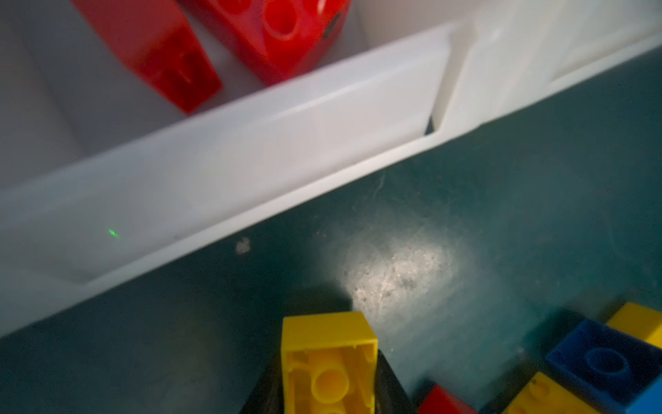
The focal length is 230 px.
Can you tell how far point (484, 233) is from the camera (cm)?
10.7 centimeters.
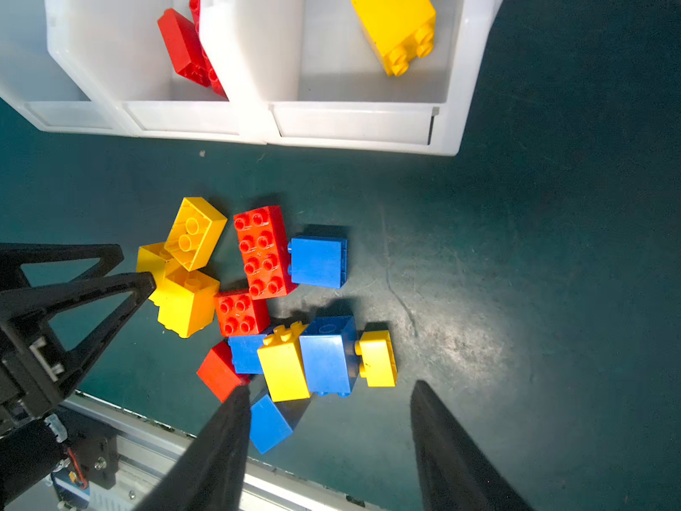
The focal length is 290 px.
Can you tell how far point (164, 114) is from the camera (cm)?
19.3 centimeters.
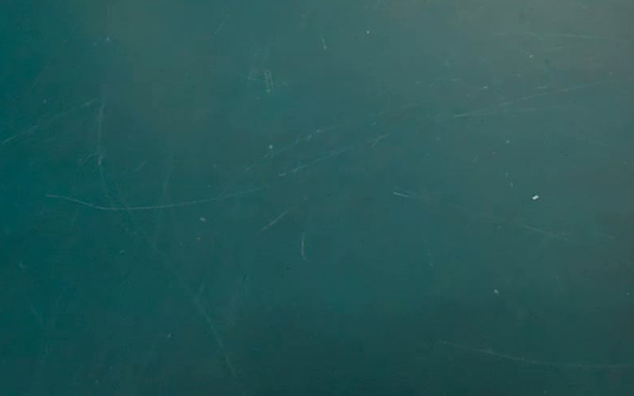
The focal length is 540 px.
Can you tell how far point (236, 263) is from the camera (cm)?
19.3 centimeters.
